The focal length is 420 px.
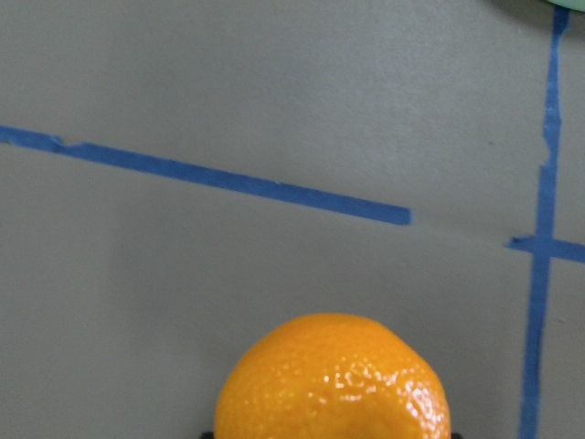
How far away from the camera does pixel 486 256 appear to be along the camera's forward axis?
0.812 ft

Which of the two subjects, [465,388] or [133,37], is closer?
[465,388]

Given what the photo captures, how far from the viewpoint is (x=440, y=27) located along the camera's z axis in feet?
0.897

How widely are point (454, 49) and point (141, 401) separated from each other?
282mm

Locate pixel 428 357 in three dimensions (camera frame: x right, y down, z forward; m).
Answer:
(0.076, 0.078, 0.238)

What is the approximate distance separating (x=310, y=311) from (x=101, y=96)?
0.180 metres

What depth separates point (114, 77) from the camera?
259 millimetres

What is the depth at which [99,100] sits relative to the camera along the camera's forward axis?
10.08 inches

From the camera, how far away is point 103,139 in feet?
0.827

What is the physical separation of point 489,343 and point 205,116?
0.212 metres

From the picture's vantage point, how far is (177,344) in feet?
0.775

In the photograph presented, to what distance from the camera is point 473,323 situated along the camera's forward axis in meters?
0.241

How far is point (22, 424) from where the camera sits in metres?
0.225

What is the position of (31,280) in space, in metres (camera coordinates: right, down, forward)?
(-0.147, 0.035, 0.237)

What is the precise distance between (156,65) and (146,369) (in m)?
0.180

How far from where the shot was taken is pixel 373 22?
27.2 cm

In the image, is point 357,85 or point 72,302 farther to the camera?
point 357,85

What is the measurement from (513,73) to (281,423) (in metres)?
0.248

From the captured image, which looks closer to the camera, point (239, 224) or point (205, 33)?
point (239, 224)

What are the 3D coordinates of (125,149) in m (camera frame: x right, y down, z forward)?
(-0.100, -0.041, 0.252)

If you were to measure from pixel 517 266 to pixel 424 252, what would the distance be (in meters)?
0.055
